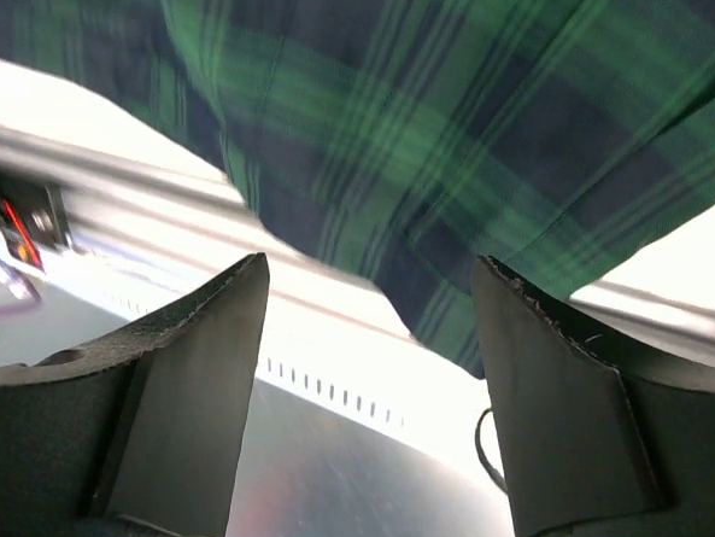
depth at the surface at (156, 371) ... 7.4 centimeters
viewer distance to the surface at (76, 508) ... 6.0 centimeters
the surface at (214, 181) depth ... 32.7 centimeters
range to the surface at (127, 403) ... 6.5 centimeters
